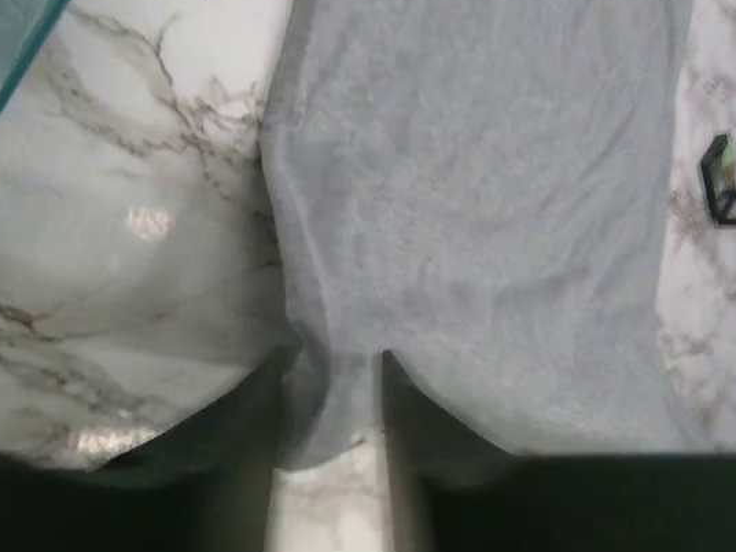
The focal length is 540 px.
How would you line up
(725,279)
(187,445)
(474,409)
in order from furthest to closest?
(725,279) > (474,409) > (187,445)

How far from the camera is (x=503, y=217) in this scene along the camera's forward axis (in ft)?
1.140

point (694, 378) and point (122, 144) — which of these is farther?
point (694, 378)

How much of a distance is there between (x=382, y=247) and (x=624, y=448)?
12.87 inches

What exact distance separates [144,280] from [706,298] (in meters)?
0.607

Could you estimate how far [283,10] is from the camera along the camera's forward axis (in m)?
0.239

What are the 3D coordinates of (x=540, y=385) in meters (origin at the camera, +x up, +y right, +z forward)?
(-0.077, 0.122, 0.380)

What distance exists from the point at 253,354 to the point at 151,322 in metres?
0.047

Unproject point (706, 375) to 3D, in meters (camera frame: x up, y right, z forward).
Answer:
(-0.113, 0.383, 0.609)

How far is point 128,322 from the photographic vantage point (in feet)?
0.655

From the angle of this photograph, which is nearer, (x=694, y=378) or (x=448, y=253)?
(x=448, y=253)

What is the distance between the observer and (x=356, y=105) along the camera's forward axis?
0.268 metres

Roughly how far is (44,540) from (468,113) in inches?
12.63

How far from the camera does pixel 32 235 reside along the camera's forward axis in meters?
0.179

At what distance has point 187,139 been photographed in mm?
213

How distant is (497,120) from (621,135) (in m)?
0.167

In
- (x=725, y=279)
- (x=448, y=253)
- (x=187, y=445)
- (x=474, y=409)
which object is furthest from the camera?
(x=725, y=279)

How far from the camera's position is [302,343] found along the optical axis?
25.0 centimetres

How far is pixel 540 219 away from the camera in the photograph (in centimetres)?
37.7

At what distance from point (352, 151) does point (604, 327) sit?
0.284m

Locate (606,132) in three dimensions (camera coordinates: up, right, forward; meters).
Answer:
(0.114, 0.189, 0.433)

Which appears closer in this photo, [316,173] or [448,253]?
[316,173]

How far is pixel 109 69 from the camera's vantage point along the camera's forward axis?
0.193 metres
